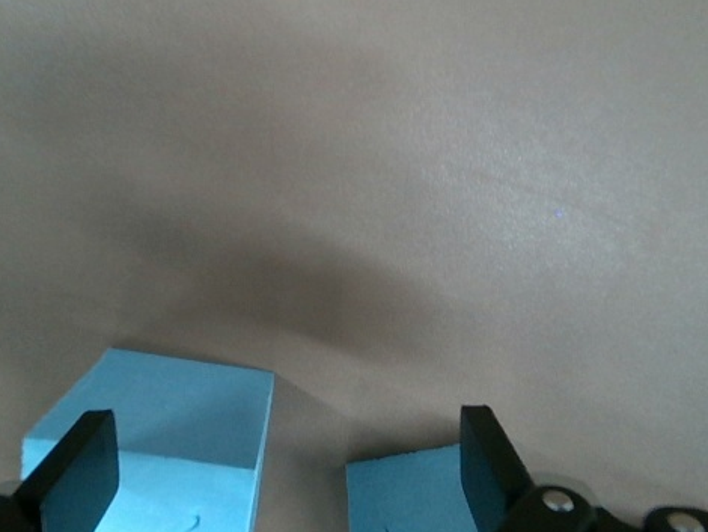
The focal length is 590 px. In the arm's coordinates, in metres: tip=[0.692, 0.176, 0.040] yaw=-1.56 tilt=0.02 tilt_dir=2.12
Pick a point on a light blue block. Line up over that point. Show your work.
Light blue block: pixel (192, 418)
Going straight down, the gripper lands at: (298, 360)
Offset right in the image ≈ -0.029 m
Offset up in the image ≈ -0.003 m
Image right, in the arm's axes = (cos(yaw), sin(yaw)) = (cos(-1.56), sin(-1.56)) = (0.011, -1.000)
Image up, in the arm's axes = (-sin(yaw), cos(yaw)) = (1.000, 0.011)
Move = offset right × image right + offset up × image up = -0.029 × (0.011, -1.000) + (-0.003) × (1.000, 0.011) = (-0.003, 0.029) m
New position = tip + move = (0.692, 0.176) + (-0.003, 0.029) = (0.689, 0.205) m
Distance to move = √((-0.003)² + 0.029²) = 0.029 m
Lined up before the move (within 0.02 m)? 0.029 ≥ 0.02, so no
